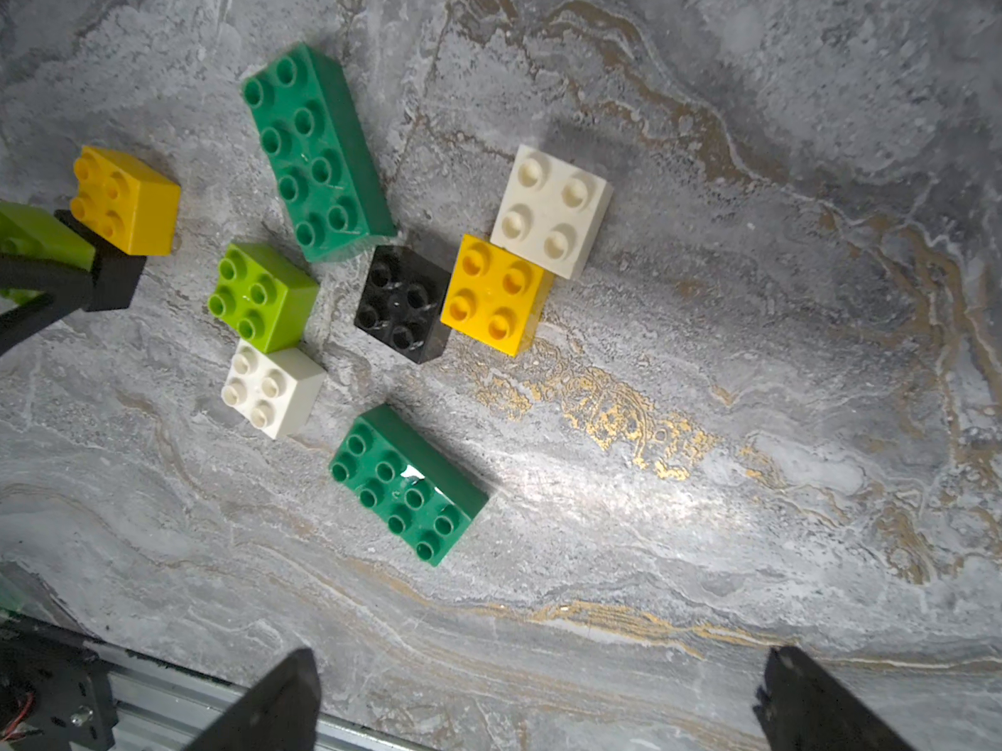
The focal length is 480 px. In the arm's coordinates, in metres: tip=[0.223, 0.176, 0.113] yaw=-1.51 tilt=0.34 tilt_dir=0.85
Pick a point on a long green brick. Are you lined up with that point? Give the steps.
Long green brick: pixel (297, 96)
Going straight down, the gripper lands at: (616, 476)
Error right in the image ≈ -0.119 m
Error up in the image ≈ 0.133 m
Image right, in the arm's axes = (cos(yaw), sin(yaw)) = (cos(-1.51), sin(-1.51)) = (0.061, -0.998)
Image up, in the arm's axes = (-sin(yaw), cos(yaw)) = (0.998, 0.061)
Move = error right × image right + error up × image up = -0.119 × (0.061, -0.998) + 0.133 × (0.998, 0.061) = (0.125, 0.127) m
Goal = tip + move = (0.223, 0.176) + (0.125, 0.127) = (0.348, 0.303) m
Length of the move = √(0.125² + 0.127²) = 0.178 m
Lined up (within 0.02 m)? 0.178 ≥ 0.02, so no
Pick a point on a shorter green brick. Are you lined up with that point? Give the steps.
Shorter green brick: pixel (407, 483)
Going straight down, the gripper lands at: (616, 476)
Error right in the image ≈ -0.087 m
Error up in the image ≈ -0.006 m
Image right, in the arm's axes = (cos(yaw), sin(yaw)) = (cos(-1.51), sin(-1.51)) = (0.061, -0.998)
Image up, in the arm's axes = (-sin(yaw), cos(yaw)) = (0.998, 0.061)
Move = error right × image right + error up × image up = -0.087 × (0.061, -0.998) + (-0.006) × (0.998, 0.061) = (-0.011, 0.086) m
Goal = tip + move = (0.223, 0.176) + (-0.011, 0.086) = (0.212, 0.262) m
Length of the move = √((-0.011)² + 0.086²) = 0.087 m
Lined up (within 0.02 m)? 0.087 ≥ 0.02, so no
